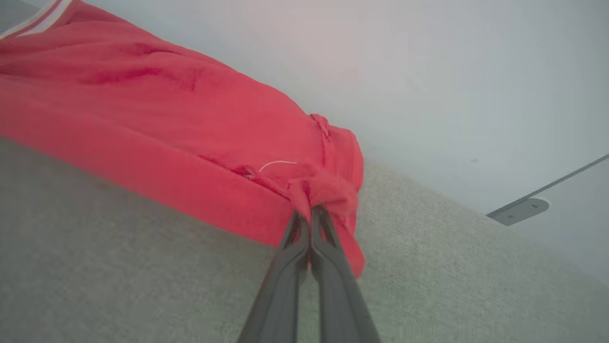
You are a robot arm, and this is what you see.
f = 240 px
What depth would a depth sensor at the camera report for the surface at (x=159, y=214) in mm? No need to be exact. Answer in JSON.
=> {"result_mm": 191}
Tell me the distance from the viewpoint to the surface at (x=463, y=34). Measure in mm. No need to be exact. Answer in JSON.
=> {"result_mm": 247}
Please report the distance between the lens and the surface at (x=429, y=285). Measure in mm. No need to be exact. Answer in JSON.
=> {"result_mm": 207}
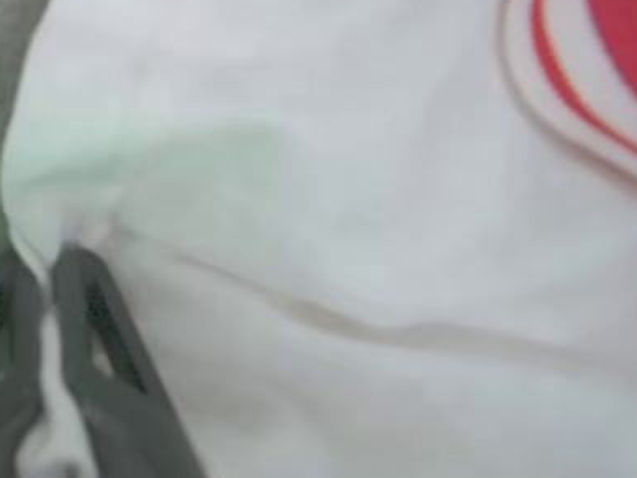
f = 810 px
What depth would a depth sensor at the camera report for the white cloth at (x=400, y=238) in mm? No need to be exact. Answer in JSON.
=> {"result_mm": 117}
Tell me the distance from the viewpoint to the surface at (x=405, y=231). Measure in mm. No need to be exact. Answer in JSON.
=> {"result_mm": 117}
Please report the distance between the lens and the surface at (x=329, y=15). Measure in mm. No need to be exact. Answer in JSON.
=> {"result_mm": 115}
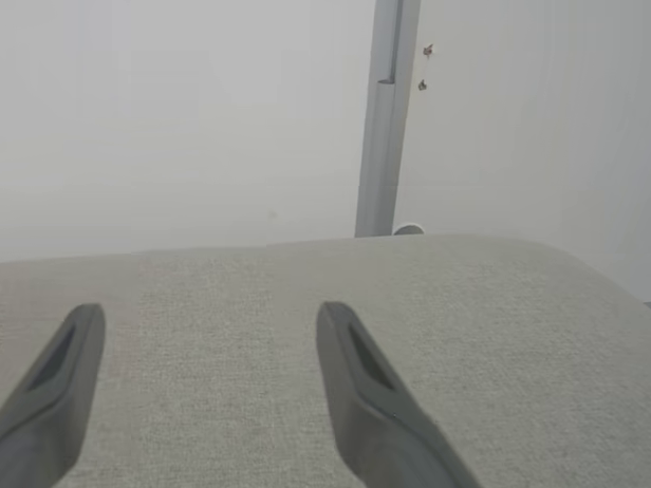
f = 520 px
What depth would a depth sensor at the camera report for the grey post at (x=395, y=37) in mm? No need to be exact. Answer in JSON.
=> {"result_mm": 606}
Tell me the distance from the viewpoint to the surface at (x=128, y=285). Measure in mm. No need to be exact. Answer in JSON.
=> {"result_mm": 372}
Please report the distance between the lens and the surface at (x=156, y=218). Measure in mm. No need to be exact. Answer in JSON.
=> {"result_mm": 580}
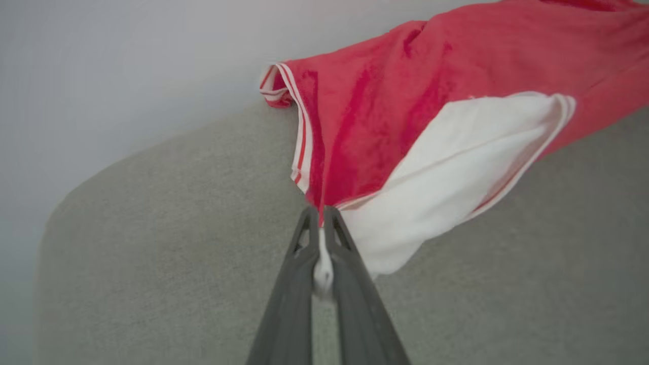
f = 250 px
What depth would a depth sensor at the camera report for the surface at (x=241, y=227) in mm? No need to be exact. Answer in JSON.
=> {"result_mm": 224}
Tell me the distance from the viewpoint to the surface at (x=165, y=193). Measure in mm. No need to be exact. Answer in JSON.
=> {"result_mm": 257}
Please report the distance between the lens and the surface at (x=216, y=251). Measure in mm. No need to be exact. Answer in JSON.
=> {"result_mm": 219}
